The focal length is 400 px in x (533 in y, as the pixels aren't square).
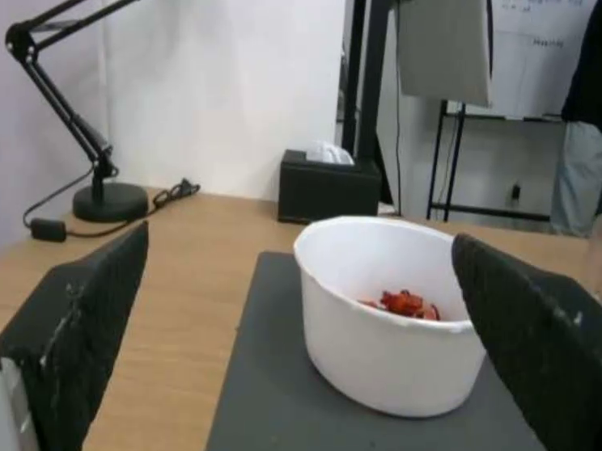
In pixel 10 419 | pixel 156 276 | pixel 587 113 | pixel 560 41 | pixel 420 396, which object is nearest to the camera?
pixel 10 419

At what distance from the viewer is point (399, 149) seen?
300.5cm

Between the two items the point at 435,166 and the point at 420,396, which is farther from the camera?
the point at 435,166

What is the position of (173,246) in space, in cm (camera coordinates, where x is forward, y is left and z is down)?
(66.4, 22.1, 2.6)

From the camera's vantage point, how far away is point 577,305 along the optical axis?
91 millimetres

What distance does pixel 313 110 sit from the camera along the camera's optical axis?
2.872 ft

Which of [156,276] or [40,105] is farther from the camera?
[40,105]

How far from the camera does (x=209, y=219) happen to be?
78.2 centimetres

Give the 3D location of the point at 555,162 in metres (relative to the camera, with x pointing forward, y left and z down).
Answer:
(2.958, -1.811, -0.337)

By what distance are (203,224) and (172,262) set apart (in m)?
0.150

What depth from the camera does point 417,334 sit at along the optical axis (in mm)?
342

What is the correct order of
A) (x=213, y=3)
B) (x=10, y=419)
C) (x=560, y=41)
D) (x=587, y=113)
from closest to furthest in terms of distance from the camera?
1. (x=10, y=419)
2. (x=213, y=3)
3. (x=587, y=113)
4. (x=560, y=41)

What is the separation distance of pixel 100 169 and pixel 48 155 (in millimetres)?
261

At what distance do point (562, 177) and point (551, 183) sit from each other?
0.810 metres

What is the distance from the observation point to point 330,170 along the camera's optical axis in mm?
779

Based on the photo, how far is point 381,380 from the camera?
0.368 meters

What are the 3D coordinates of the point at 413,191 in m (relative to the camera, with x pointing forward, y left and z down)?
(3.077, -0.854, -0.191)

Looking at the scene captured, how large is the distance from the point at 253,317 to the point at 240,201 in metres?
0.403

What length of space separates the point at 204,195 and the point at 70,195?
333 millimetres

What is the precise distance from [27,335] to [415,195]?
10.335ft

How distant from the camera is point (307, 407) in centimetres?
38.4

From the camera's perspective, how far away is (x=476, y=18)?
167.6 cm
